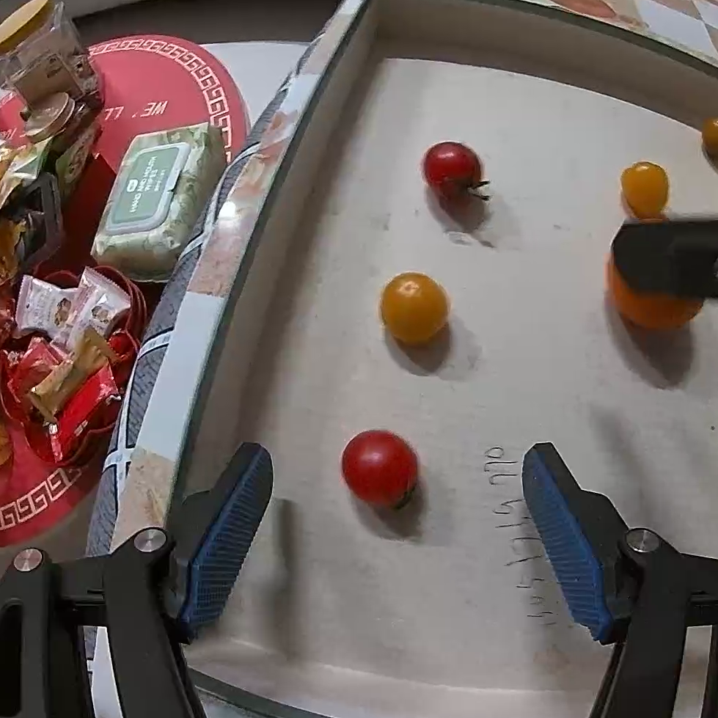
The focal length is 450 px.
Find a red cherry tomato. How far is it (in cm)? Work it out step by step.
Pixel: (378, 460)
Edge pixels: (342, 468), (417, 468)
Size in pixels = 417 − 342 = 75 px
True size ≈ 2.1 cm
Depth = focal length × true size / size in pixels = 450 × 2.1 / 75 = 12.6 cm
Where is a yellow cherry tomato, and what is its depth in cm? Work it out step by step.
Pixel: (414, 305)
Edge pixels: (391, 279), (435, 334)
Size in pixels = √((435 − 391)² + (334 − 279)²) = 70 px
True size ≈ 2.1 cm
Depth = focal length × true size / size in pixels = 450 × 2.1 / 70 = 13.5 cm
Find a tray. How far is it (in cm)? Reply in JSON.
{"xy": [422, 626], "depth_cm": 11.8}
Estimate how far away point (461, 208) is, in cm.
16.5
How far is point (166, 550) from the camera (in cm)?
7.0
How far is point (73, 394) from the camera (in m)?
0.294
